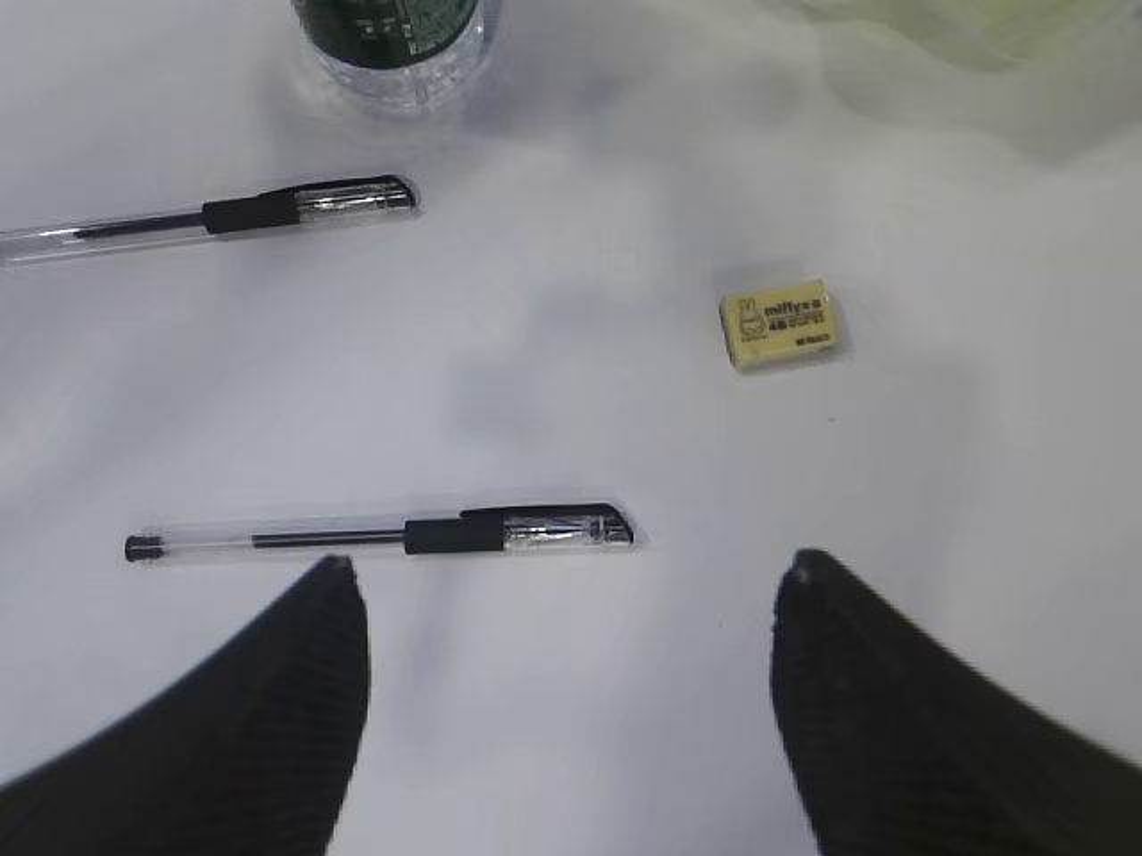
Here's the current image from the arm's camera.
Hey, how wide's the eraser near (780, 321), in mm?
24mm

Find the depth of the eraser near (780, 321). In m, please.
0.272m

